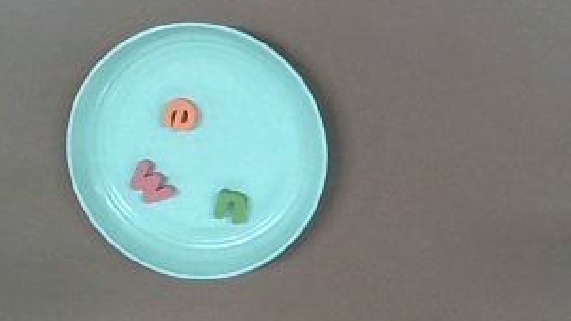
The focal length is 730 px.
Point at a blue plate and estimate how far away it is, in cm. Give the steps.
Position in the image: (255, 150)
Edges: (104, 58), (289, 243)
Apparent size = sqrt((289 - 104)^2 + (243 - 58)^2) = 262 px
Physical size: about 19.7 cm
Depth = focal length * physical size / apparent size = 730 * 19.7 / 262 = 54.9 cm
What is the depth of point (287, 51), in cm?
54.9
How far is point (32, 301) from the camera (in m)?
0.610
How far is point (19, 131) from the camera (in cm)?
58.0
